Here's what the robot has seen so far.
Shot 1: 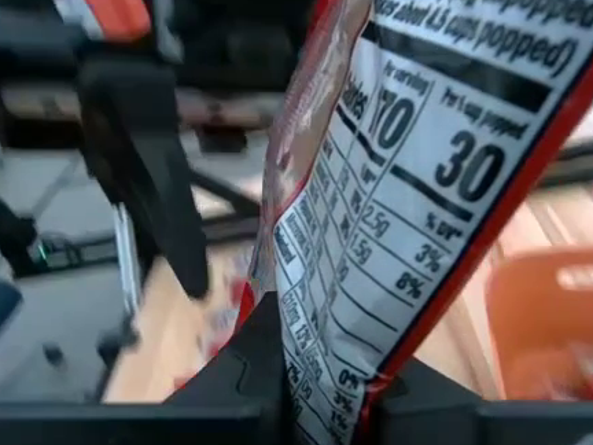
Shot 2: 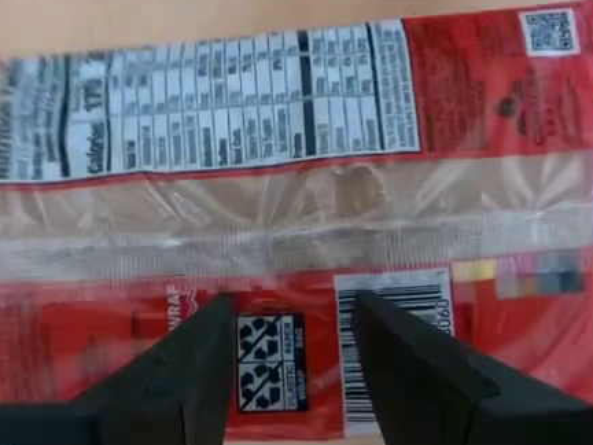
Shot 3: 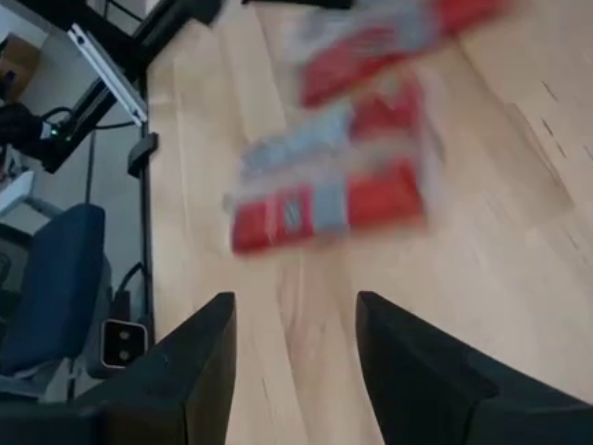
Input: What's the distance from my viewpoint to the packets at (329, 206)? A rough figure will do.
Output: 313 millimeters
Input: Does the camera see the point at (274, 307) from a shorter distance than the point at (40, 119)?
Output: yes
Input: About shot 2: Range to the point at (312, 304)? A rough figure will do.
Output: 109 millimeters
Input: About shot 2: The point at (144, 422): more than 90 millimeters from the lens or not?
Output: no
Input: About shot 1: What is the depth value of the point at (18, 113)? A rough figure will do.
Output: 154 millimeters
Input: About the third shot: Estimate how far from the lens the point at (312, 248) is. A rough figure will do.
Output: 313 millimeters
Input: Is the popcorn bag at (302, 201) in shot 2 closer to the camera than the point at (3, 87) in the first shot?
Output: yes
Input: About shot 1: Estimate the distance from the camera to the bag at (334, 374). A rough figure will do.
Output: 65 millimeters
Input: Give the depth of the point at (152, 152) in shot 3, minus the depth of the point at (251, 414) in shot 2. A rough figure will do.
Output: 414 millimeters
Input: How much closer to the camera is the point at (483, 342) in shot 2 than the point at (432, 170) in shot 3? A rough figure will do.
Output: 167 millimeters
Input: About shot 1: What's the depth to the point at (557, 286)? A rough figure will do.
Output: 389 millimeters
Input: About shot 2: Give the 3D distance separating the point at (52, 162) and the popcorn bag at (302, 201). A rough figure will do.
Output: 65 millimeters
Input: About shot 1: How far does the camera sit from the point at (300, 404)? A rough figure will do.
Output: 71 millimeters
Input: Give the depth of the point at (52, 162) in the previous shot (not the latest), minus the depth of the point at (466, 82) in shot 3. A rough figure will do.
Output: -170 millimeters
